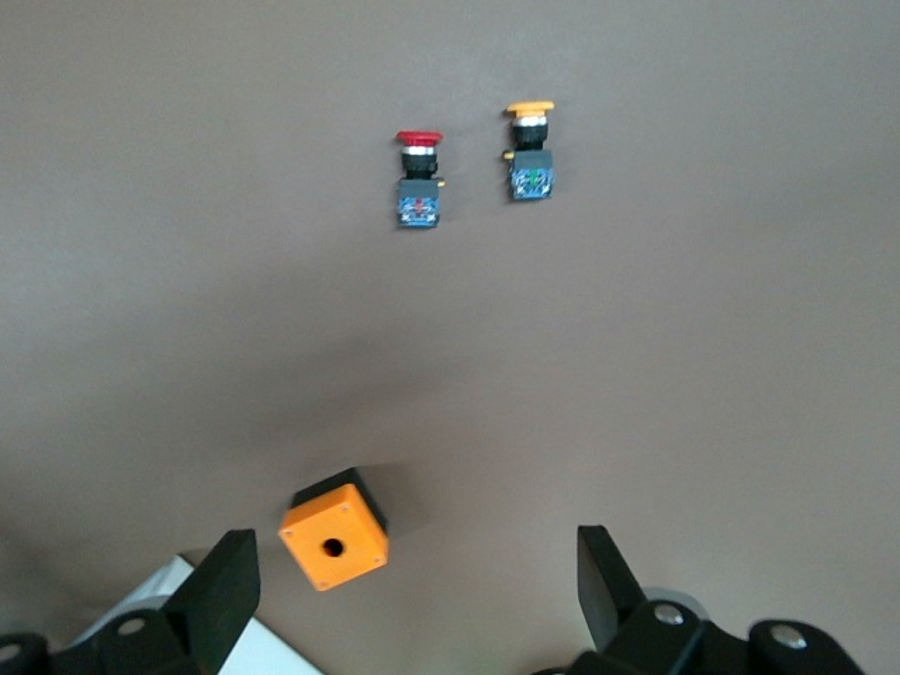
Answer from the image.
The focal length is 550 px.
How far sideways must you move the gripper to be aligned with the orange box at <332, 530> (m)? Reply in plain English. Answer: The lateral move that lines the hand up with the orange box at <332, 530> is 0.097 m to the left.
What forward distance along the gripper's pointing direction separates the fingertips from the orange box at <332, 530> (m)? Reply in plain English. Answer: Moving straight along its axis, the tool tip reaches the level of the orange box at <332, 530> after 0.320 m.
